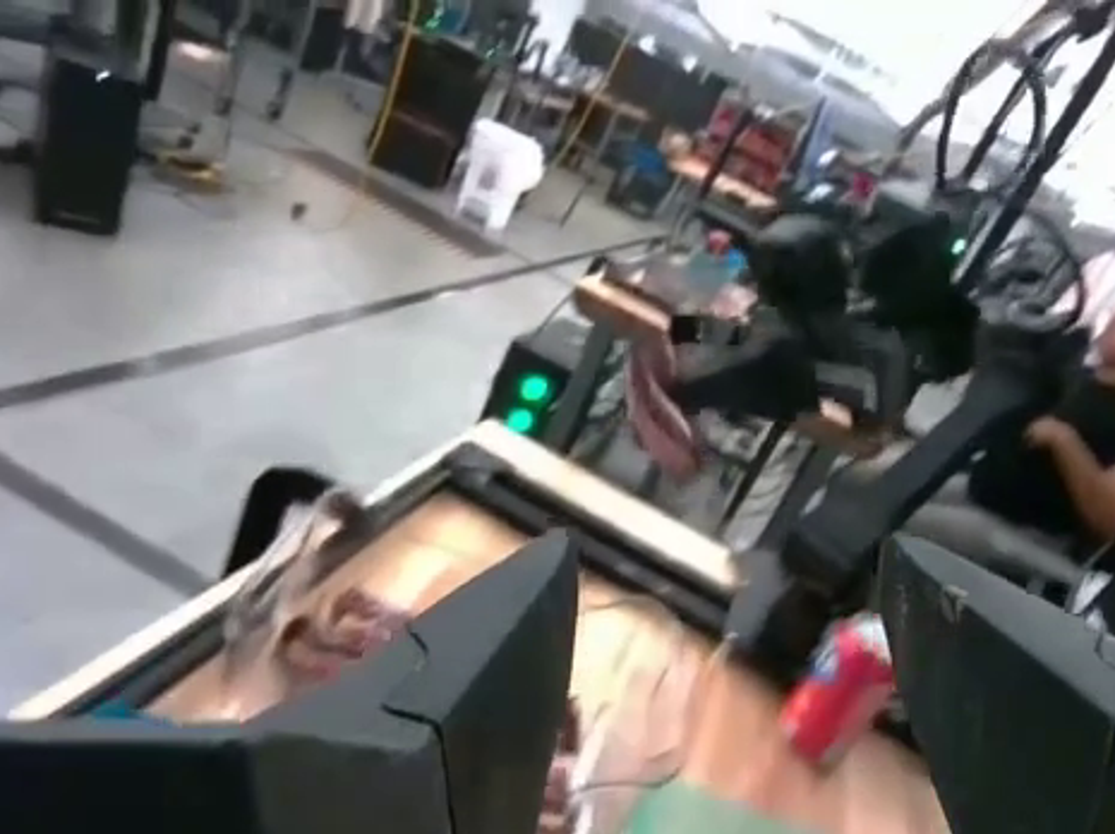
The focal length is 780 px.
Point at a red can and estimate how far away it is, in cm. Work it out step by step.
Position in the image: (840, 696)
Endpoints: (811, 669), (879, 710)
Size in the image = sqrt((879 - 811)**2 + (710 - 669)**2) = 79 px
Real size ~ 6.1 cm
Distance = focal length * real size / size in the image = 780 * 6.1 / 79 = 60.2 cm
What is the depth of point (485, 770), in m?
0.066
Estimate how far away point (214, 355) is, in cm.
247.8
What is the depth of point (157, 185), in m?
3.473
